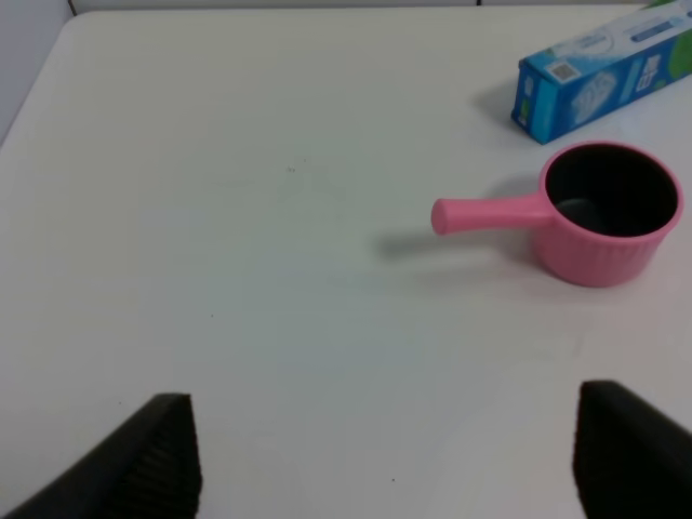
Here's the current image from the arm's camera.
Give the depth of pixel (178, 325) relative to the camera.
42.7 cm
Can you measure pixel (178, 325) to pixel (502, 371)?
20.8 cm
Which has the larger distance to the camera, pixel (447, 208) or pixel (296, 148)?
Pixel (296, 148)
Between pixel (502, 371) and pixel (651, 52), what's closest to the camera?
Pixel (502, 371)
